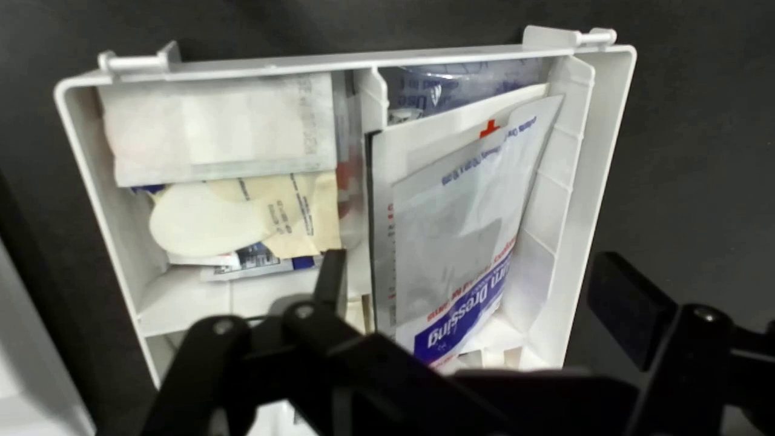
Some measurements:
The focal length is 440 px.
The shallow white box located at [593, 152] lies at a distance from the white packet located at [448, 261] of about 9.7 centimeters.
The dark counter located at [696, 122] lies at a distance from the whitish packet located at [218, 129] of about 28.2 centimeters.
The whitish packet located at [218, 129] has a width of 3.7 centimeters.
